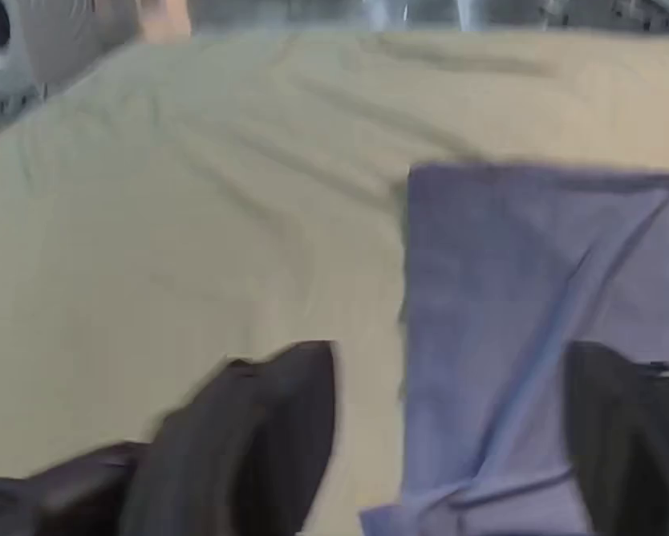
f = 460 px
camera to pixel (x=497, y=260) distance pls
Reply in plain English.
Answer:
Roughly 39.1 cm.
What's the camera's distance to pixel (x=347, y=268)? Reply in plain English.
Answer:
Maybe 41.3 cm.
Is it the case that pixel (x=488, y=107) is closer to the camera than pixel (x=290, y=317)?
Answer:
No.
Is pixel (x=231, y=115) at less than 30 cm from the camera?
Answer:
No.
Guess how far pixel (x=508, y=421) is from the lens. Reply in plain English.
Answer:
The camera is 28.4 cm from pixel (x=508, y=421).
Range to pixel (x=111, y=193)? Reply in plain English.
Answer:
About 54.3 cm from the camera.
